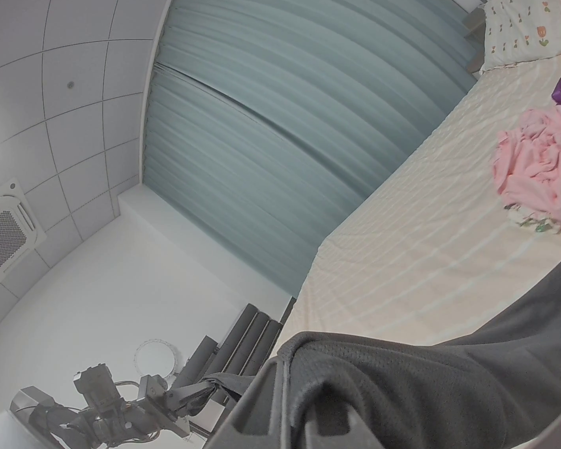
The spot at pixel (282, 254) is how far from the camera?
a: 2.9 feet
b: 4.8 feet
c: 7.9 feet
c
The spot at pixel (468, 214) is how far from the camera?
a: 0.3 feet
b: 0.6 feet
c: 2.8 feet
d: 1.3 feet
d
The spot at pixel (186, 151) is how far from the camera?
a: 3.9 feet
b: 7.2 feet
b
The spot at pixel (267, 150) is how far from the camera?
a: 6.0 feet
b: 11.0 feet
a
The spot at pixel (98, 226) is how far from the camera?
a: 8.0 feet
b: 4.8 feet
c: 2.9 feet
a
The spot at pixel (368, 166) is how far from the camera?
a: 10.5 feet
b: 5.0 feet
b
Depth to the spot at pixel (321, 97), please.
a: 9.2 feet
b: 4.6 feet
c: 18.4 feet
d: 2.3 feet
b
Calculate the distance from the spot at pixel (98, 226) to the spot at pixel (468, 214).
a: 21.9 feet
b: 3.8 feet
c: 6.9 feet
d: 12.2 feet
d
